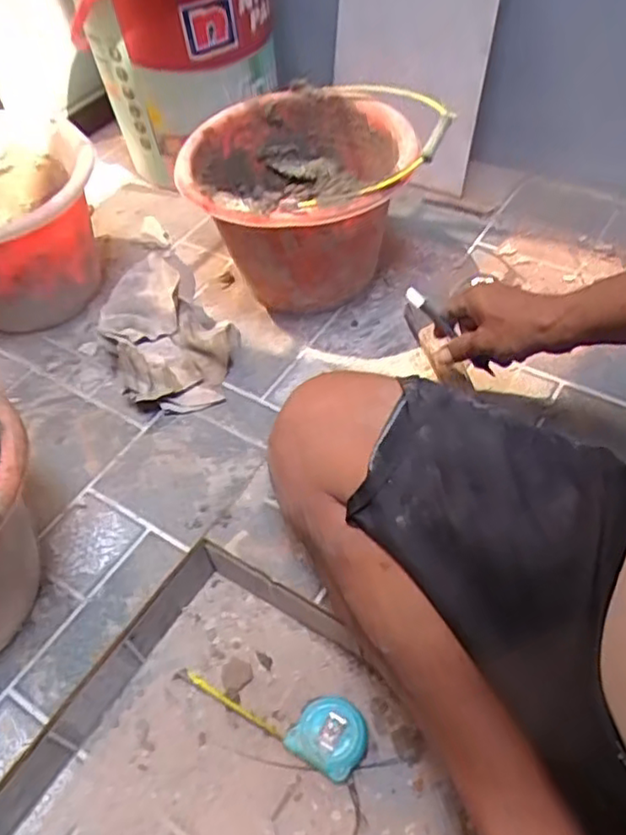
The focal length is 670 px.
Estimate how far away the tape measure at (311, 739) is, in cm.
65.6
